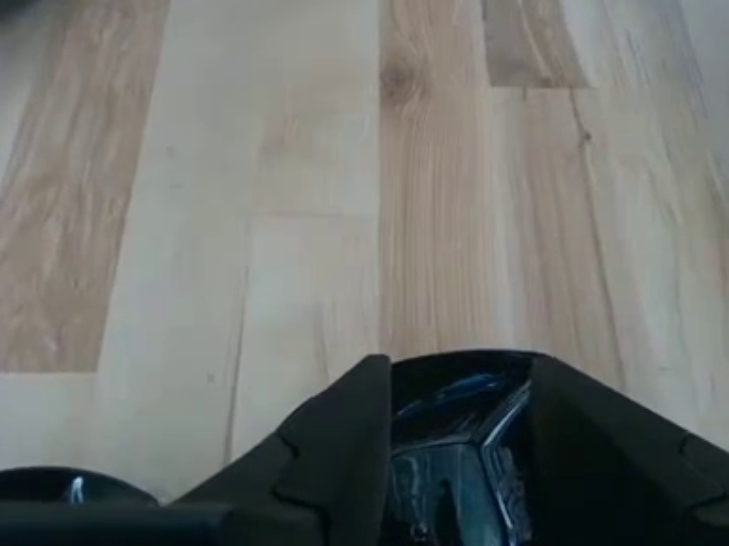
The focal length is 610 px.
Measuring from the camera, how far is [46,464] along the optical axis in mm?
183

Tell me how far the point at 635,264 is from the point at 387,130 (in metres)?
0.102

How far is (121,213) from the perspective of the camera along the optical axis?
21.9 centimetres

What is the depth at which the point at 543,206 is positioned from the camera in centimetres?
21.8

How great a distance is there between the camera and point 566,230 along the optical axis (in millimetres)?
213

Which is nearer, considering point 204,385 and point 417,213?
point 204,385

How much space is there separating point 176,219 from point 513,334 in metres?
0.121

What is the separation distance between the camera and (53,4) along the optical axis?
0.263m

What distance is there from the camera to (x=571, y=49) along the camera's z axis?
25.0 centimetres

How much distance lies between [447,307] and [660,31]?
0.527 ft

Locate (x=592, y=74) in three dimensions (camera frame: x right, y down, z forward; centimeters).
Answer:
(9.3, -8.1, 24.4)

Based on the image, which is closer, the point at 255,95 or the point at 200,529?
the point at 200,529

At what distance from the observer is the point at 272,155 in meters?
0.229

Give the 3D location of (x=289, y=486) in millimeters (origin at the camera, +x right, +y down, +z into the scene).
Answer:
(-8, 22, 63)

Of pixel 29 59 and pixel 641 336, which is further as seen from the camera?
pixel 29 59

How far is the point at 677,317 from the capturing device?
19.9cm

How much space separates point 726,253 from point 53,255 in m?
0.232
